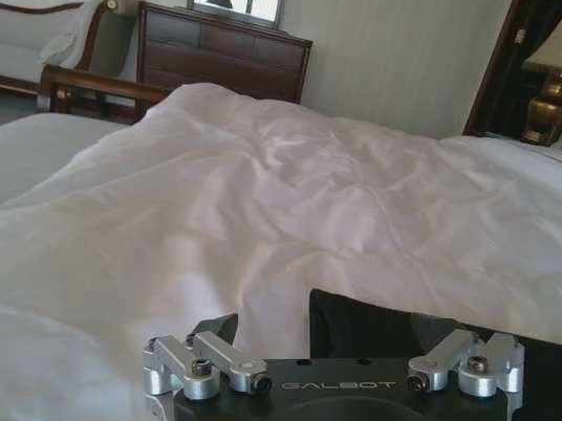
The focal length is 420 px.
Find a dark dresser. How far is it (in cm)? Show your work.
Location: (187, 47)
Edge pixels: (139, 42), (305, 70)
Apparent span = √((305 − 139)² + (70 − 42)²) = 168 px
Physical span ≈ 112.6 cm
Depth = focal length × physical span ÷ apparent span = 420 × 112.6 ÷ 168 = 281.5 cm
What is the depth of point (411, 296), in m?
0.445
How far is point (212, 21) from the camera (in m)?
2.715
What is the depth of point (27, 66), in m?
2.610
